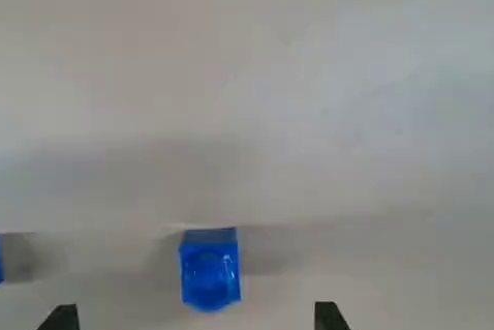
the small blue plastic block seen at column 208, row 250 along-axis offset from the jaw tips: 73 millimeters
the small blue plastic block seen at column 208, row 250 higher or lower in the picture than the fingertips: higher
